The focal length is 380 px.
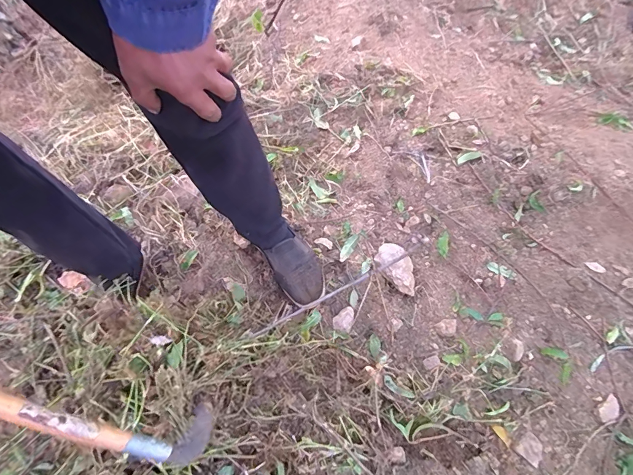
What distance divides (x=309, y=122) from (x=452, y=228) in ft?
1.692

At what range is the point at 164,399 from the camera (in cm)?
57.4

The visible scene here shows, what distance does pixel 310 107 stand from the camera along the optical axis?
3.714 ft

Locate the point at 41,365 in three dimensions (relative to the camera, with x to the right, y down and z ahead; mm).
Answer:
(-510, 238, 693)

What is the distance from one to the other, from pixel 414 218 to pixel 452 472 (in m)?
0.511

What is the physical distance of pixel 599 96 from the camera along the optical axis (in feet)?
4.031

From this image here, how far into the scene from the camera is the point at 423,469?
0.630 m

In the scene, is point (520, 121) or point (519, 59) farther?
point (519, 59)

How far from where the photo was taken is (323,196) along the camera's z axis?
965mm

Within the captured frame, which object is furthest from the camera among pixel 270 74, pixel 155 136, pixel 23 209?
pixel 270 74

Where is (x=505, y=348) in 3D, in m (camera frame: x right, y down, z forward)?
(0.373, 0.220, 0.732)

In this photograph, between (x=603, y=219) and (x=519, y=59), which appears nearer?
(x=603, y=219)

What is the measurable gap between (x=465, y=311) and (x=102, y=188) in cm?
89.9

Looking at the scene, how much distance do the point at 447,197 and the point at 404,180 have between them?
110mm

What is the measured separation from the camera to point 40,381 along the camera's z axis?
686 mm

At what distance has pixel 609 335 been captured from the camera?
0.729 meters

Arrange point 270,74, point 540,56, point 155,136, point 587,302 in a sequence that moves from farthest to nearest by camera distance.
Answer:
point 540,56 → point 270,74 → point 155,136 → point 587,302

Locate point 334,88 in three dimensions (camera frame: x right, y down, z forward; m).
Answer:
(0.055, -0.440, 1.140)

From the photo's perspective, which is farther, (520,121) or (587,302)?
(520,121)

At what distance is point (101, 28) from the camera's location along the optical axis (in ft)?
1.218

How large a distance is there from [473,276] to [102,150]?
96.0cm

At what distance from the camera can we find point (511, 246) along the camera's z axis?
82.0cm

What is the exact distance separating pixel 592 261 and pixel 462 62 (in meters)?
0.820
